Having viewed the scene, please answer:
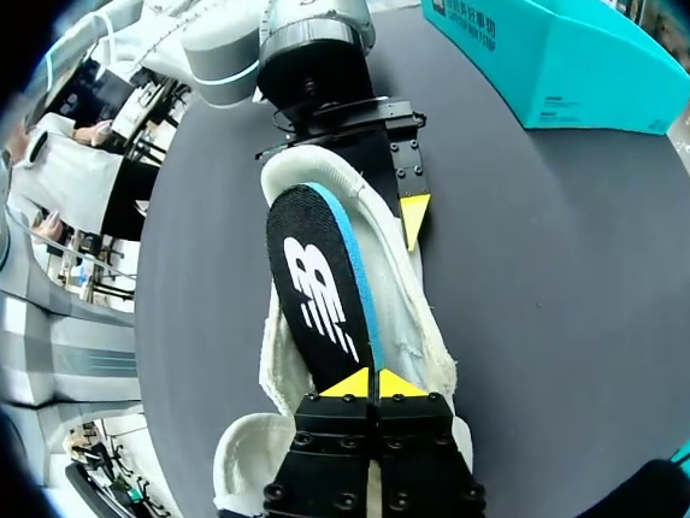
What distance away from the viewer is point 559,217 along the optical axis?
0.510ft

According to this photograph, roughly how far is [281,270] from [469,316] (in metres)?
0.135

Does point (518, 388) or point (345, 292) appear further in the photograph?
point (518, 388)

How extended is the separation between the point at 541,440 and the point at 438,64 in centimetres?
43.0

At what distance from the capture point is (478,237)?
0.589ft

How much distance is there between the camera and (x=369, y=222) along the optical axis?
0.398ft

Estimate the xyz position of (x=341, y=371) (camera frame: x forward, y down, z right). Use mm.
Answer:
(118, 56, -3)

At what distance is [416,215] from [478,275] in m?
0.069

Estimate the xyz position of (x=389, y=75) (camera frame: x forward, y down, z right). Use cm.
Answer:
(26.8, -24.6, 5.0)

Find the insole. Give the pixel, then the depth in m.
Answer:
(316, 292), 0.118 m

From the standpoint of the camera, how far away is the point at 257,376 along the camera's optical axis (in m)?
0.220

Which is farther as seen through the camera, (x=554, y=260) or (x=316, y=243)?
(x=554, y=260)

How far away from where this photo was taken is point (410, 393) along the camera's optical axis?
0.083 metres

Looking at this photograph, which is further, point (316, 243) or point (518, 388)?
point (518, 388)

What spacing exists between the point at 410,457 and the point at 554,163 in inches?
10.22

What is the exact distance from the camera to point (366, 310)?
103 mm

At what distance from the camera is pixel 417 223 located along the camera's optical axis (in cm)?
16.0

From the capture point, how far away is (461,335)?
0.544 ft
